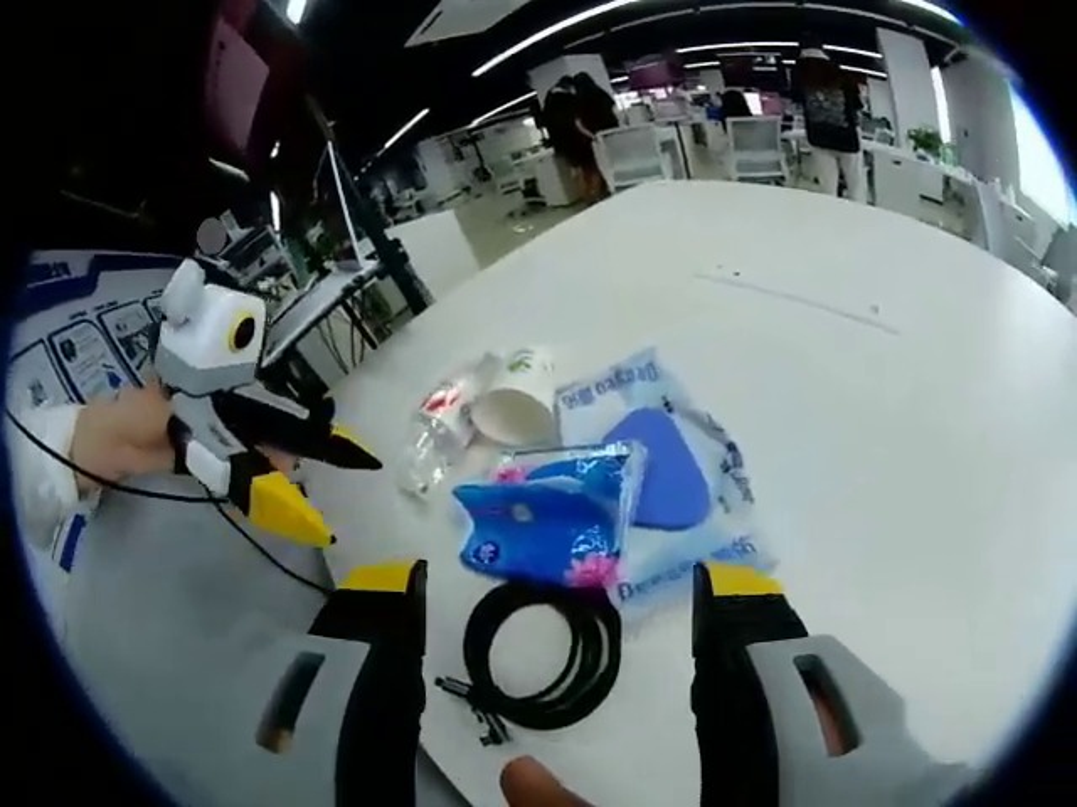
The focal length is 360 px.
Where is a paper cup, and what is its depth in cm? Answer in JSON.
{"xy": [514, 411], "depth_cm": 30.2}
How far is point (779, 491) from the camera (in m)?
0.214
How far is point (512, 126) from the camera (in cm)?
418.7
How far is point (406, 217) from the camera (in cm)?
484.9
